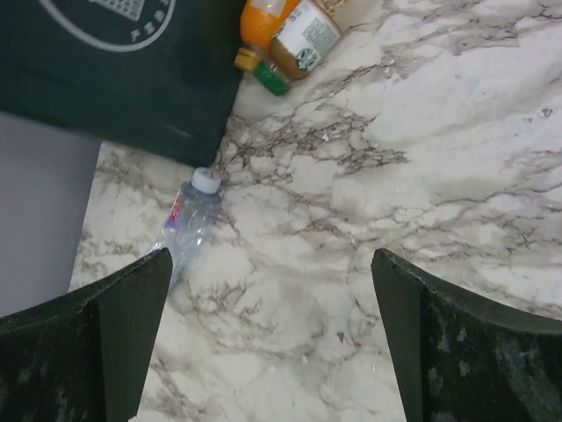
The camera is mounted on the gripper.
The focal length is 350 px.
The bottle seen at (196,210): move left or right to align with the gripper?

Right.

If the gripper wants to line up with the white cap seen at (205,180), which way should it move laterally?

Left.

